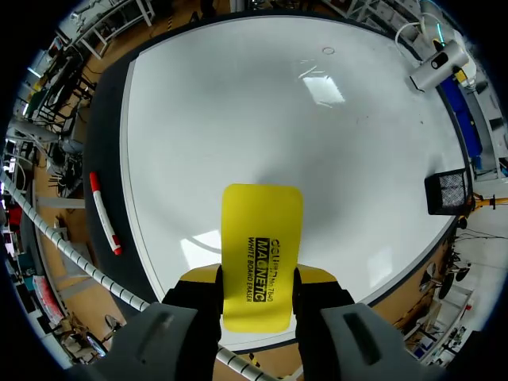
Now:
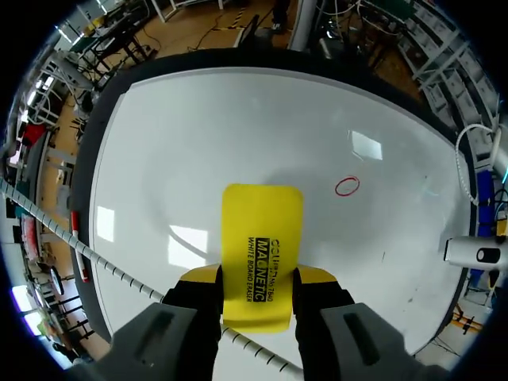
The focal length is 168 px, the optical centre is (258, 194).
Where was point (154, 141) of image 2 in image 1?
[191, 59]
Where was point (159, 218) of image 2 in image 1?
[219, 88]
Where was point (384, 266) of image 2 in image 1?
[382, 89]
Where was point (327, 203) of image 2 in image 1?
[323, 57]
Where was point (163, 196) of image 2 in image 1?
[217, 76]
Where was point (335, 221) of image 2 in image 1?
[333, 64]
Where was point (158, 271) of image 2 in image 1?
[231, 127]
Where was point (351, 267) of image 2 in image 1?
[362, 86]
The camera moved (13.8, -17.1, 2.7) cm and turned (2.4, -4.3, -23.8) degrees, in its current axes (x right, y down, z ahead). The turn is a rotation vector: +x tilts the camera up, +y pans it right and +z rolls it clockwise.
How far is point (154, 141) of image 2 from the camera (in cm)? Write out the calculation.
In image 1: (191, 59)
Lens distortion: too large to triangulate
Depth by eye ≈ 18.2 cm
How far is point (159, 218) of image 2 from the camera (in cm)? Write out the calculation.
In image 1: (219, 88)
Lens distortion: too large to triangulate
Depth by eye ≈ 17.2 cm
